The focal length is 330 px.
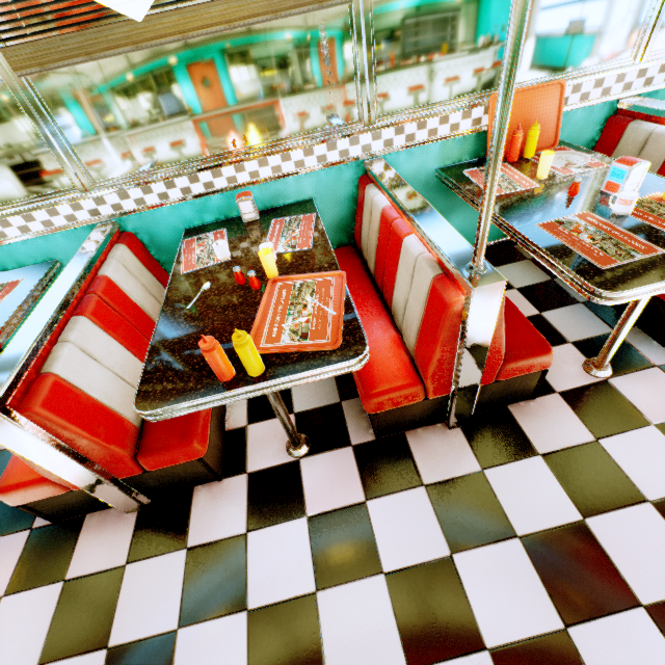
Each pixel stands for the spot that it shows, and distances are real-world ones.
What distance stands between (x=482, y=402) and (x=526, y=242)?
0.94 meters

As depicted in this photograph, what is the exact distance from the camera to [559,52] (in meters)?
2.28

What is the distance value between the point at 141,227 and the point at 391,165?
6.37 ft

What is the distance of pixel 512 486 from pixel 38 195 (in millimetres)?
3464

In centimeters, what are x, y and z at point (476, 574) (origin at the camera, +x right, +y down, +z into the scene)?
(66, 111, 153)

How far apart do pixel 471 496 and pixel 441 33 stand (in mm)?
2761

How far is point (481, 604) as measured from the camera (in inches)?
57.1

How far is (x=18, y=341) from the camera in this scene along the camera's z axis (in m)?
1.51

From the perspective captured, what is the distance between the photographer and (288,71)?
207 centimetres

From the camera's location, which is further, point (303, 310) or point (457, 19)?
point (457, 19)

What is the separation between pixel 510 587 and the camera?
58.1 inches

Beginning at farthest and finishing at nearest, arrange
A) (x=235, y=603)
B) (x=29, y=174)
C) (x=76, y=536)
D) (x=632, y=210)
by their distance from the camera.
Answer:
(x=29, y=174), (x=76, y=536), (x=632, y=210), (x=235, y=603)

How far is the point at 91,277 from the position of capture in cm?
202

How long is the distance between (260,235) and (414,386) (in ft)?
4.65

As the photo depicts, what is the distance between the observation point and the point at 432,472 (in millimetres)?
1874

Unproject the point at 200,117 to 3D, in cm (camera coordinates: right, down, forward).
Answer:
(-86, -139, 215)

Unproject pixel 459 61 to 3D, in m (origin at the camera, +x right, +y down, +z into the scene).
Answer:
(0.84, -1.80, 2.21)

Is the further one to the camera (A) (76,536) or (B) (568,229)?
(A) (76,536)

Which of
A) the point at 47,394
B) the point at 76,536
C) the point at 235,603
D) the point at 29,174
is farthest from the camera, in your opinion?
the point at 29,174

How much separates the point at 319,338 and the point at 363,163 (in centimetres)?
167

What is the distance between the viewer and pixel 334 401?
2311 millimetres

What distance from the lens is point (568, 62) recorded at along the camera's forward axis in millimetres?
2328

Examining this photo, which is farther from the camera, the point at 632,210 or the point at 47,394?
the point at 632,210
